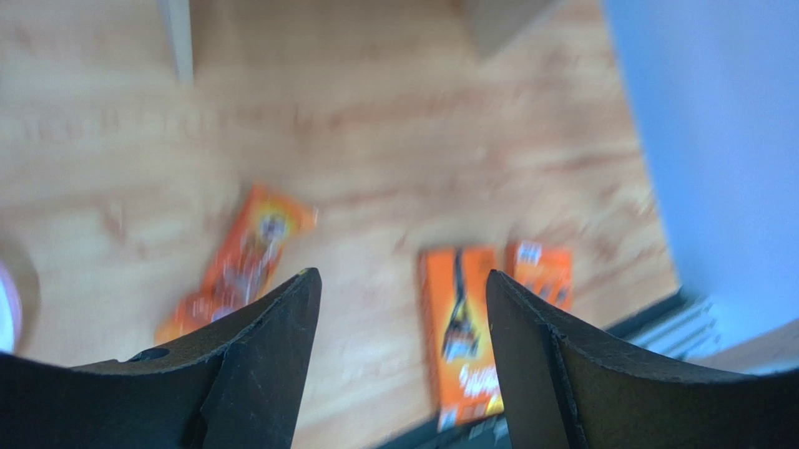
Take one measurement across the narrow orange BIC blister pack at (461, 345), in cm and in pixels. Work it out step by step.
Physical span ~ 20.3 cm
Endpoints: (456, 248), (466, 422)
Apparent span = sqrt((466 - 456)**2 + (422 - 248)**2) = 174 px
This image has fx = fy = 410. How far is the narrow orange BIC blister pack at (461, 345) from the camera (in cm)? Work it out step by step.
Depth = focal length * physical span / apparent span = 410 * 20.3 / 174 = 47.8 cm
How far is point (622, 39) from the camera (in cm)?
69.0
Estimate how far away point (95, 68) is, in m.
0.356
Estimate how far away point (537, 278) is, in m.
0.517
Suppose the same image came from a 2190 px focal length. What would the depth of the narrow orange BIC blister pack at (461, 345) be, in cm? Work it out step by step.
Depth = focal length * physical span / apparent span = 2190 * 20.3 / 174 = 255.5 cm
